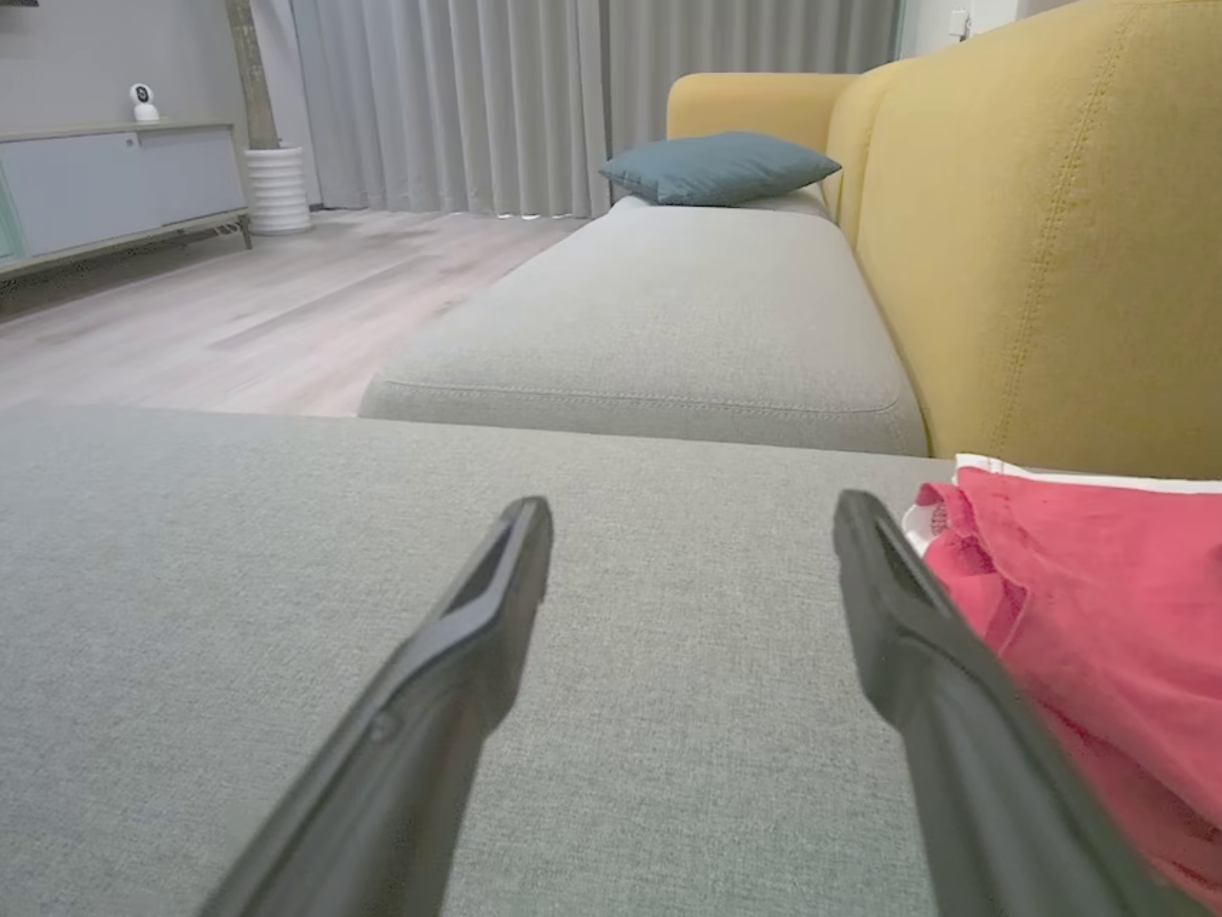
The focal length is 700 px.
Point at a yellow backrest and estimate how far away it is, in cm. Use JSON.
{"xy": [1172, 170], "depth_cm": 45.7}
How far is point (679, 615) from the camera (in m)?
0.29
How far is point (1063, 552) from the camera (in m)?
0.23
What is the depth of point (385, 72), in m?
3.62
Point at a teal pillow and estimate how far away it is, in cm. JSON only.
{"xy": [722, 170], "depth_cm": 166.1}
